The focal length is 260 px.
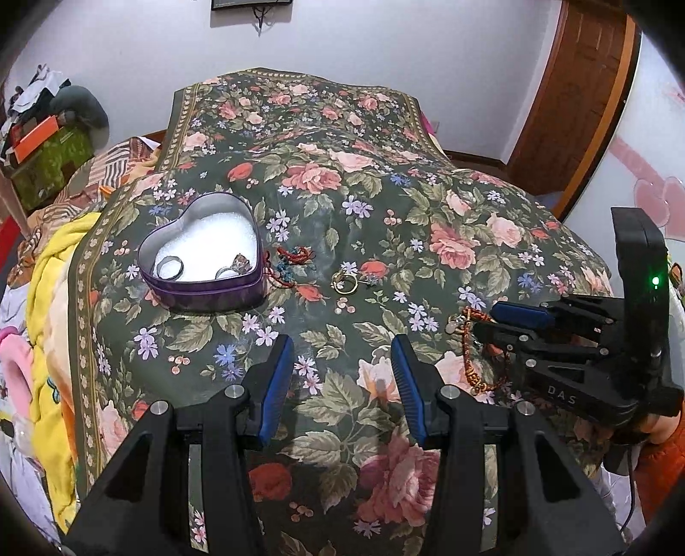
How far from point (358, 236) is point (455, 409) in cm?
18.5

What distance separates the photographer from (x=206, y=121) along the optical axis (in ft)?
1.443

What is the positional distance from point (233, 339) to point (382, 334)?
104mm

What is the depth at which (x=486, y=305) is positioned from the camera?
20.7 cm

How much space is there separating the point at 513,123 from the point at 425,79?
1004mm

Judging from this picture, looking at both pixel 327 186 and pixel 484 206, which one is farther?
pixel 484 206

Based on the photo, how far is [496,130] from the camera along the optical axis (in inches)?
65.99

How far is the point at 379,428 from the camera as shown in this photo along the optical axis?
0.139 m

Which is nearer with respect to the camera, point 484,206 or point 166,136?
point 484,206

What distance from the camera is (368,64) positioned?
3.766 feet

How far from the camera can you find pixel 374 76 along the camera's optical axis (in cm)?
121.9

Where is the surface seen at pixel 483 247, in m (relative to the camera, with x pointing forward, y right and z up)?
(0.243, 0.143, 0.029)

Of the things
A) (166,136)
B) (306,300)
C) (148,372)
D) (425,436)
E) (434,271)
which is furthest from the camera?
(166,136)

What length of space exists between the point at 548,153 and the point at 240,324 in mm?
2155

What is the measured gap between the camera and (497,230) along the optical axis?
0.810 feet

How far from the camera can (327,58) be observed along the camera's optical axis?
1071mm

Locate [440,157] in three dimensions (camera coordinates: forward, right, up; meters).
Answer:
(0.654, 0.273, 0.333)

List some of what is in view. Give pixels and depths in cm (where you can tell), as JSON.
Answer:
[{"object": "purple heart-shaped tin", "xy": [201, 273], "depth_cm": 16.4}, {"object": "orange box", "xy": [38, 137]}, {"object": "gold ring", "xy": [344, 283]}, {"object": "floral cloth", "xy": [342, 192], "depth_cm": 24.2}, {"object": "wooden door", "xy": [577, 94]}, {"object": "yellow blanket", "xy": [46, 299]}]
